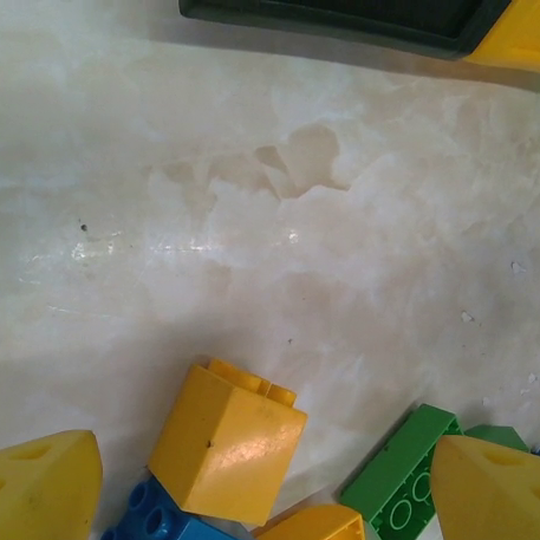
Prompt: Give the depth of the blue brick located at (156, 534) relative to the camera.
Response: Depth: 13.3 centimetres.

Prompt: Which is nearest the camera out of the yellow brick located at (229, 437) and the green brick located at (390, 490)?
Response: The closer one is the yellow brick.

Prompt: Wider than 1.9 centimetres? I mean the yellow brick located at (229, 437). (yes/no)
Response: yes

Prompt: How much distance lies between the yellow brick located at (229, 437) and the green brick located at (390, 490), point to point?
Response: The distance is about 9.2 centimetres.

